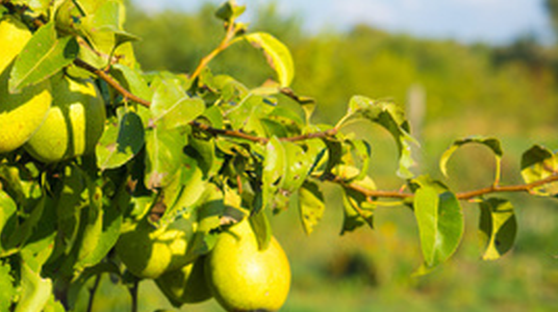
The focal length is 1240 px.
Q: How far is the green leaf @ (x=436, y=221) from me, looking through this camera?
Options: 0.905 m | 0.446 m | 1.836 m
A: 0.905 m
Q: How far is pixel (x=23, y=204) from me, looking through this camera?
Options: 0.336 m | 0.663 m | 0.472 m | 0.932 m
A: 0.932 m
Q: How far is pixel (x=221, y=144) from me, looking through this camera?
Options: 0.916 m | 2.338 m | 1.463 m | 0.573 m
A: 0.916 m
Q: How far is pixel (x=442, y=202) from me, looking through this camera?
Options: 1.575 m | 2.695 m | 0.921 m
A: 0.921 m
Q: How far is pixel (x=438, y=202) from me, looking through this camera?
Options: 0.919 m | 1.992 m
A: 0.919 m
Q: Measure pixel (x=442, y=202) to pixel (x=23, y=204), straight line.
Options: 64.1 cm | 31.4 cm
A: 31.4 cm
